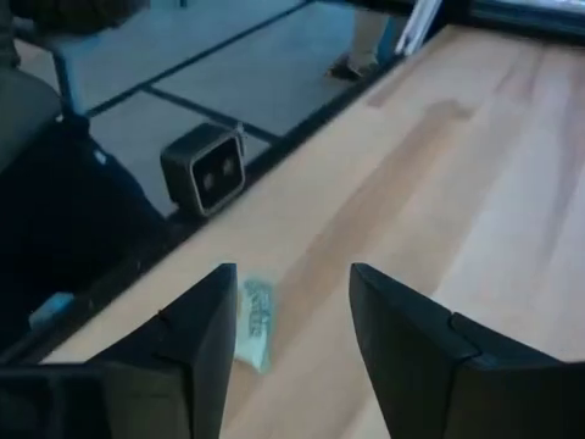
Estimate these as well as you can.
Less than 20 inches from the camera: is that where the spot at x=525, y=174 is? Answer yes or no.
Yes
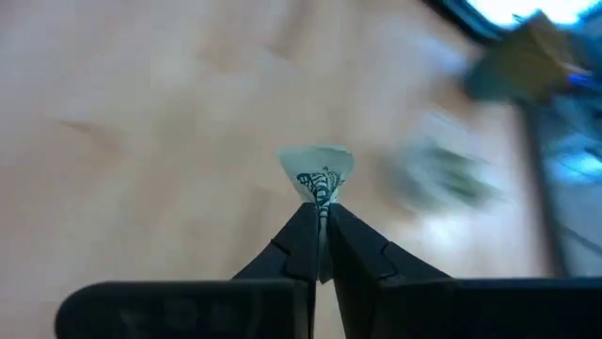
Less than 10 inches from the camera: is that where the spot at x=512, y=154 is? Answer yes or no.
No
